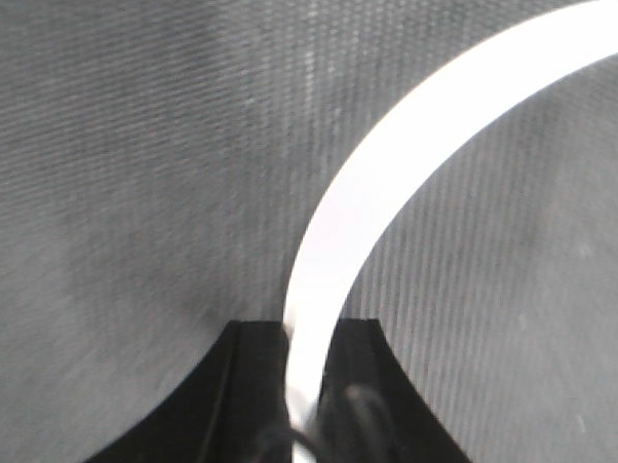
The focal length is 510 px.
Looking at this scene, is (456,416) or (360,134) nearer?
(360,134)

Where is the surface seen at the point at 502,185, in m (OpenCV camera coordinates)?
(0.046, -0.011, 0.123)

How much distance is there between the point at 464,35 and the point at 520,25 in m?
0.015

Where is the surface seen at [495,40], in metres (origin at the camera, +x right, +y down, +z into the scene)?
(0.036, -0.037, 0.097)

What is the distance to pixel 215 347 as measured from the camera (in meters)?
0.093

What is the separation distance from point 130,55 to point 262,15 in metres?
0.031

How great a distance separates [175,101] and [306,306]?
0.181ft

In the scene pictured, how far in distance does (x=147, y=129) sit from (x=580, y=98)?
0.099 m

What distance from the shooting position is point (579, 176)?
0.123 meters

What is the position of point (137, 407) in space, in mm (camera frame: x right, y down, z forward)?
(-47, 48, 140)

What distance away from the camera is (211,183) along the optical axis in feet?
0.397

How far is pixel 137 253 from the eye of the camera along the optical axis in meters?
0.126

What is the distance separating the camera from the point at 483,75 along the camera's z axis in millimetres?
98

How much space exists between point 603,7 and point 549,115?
26 millimetres

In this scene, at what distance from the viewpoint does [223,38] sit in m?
0.110

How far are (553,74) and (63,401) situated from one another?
143 mm

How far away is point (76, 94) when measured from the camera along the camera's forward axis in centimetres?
11.4

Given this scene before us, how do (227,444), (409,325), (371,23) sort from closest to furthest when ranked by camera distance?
(227,444) < (371,23) < (409,325)

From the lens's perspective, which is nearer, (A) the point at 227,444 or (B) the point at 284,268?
(A) the point at 227,444

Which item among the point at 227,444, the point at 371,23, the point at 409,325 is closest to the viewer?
the point at 227,444

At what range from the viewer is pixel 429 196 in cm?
12.3

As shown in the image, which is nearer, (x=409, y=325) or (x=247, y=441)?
(x=247, y=441)

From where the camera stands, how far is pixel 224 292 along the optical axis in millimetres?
130
